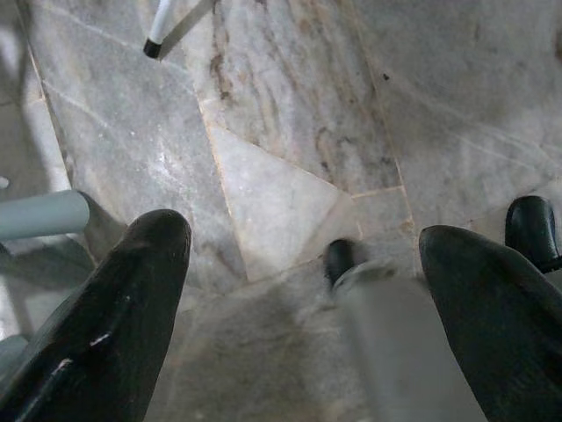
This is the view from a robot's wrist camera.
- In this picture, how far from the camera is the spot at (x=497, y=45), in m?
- It's roughly 0.569 m from the lens.
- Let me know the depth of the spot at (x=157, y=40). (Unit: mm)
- Close to 618 mm.
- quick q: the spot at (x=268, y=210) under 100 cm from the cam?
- yes
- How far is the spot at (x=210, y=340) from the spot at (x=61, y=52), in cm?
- 62.9 cm
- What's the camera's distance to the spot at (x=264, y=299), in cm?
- About 66.6 cm from the camera.
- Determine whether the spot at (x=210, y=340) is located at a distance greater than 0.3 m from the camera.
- yes
